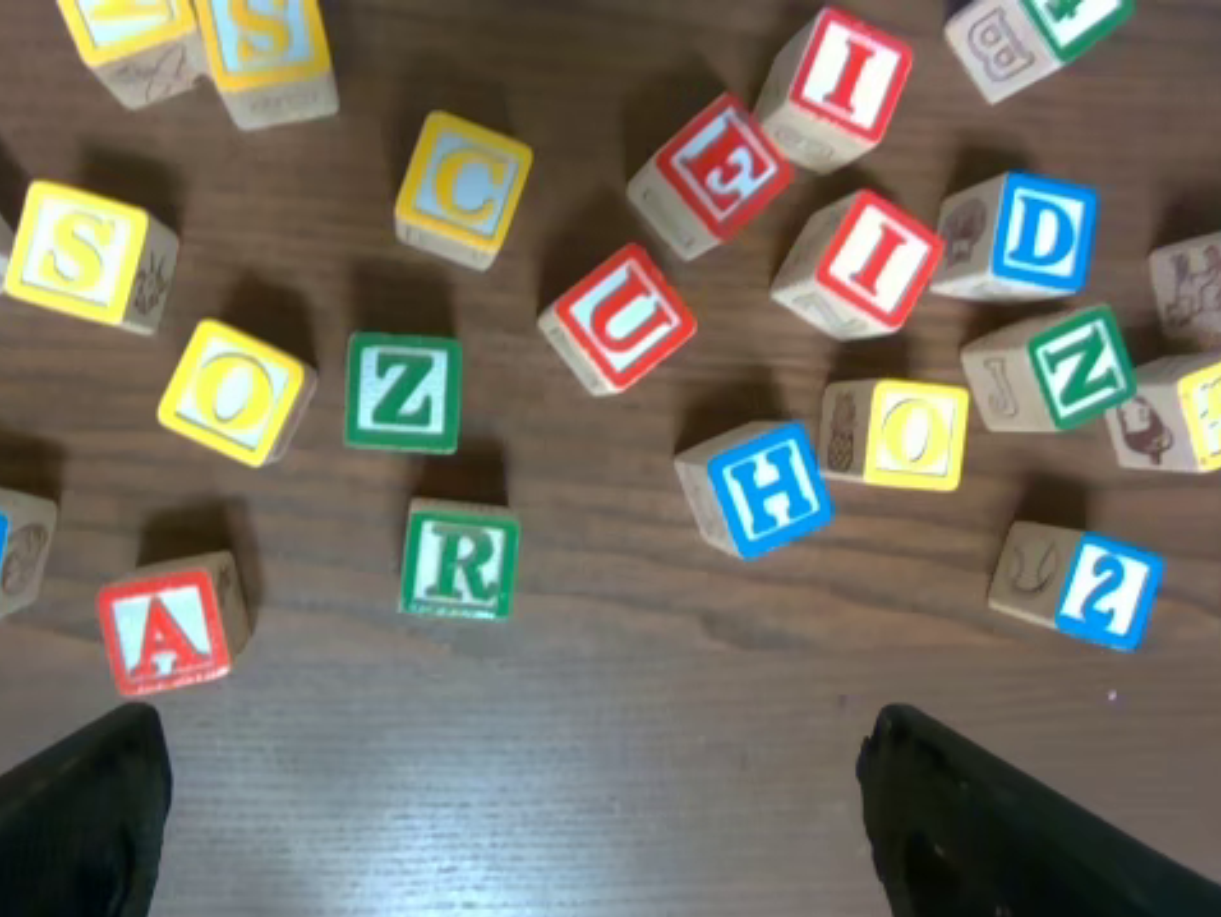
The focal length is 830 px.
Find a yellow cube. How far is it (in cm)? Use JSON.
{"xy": [471, 164], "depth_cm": 21.7}
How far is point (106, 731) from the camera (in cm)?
8.5
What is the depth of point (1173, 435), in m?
0.25
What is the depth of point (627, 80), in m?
0.25
